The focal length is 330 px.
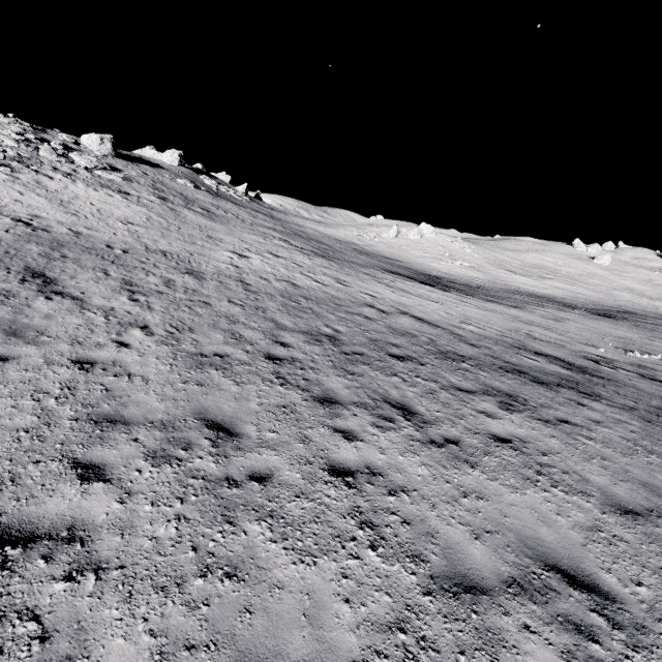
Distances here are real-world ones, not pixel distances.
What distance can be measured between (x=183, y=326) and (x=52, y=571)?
685cm

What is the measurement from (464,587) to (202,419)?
4742mm

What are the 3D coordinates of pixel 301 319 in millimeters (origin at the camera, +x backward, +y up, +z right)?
(-12266, 441, -1092)

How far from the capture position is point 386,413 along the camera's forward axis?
7.51 m

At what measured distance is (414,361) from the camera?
35.2ft

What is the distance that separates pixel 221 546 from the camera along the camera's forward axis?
13.1 ft

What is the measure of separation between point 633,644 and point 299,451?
15.7 ft

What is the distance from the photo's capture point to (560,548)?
194 inches

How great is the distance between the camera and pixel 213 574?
3686mm

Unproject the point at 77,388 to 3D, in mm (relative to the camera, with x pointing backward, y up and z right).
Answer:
(-6195, -1074, -4753)

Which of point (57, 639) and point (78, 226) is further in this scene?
point (78, 226)

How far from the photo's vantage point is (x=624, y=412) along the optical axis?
10320mm

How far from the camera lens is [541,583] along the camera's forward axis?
4352 millimetres

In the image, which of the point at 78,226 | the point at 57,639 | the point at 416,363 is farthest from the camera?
the point at 78,226

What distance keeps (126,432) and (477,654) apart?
551 centimetres

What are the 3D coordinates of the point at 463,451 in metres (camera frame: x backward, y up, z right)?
(-6.73, -2.45, 2.70)

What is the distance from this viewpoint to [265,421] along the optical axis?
6375 millimetres

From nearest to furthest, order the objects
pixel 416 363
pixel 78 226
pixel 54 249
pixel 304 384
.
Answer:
pixel 304 384, pixel 416 363, pixel 54 249, pixel 78 226

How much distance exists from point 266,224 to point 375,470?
35.0 metres

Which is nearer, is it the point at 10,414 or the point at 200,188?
the point at 10,414

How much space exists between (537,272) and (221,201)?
53.8m

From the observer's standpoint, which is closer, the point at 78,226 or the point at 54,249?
the point at 54,249

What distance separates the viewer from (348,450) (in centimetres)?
606
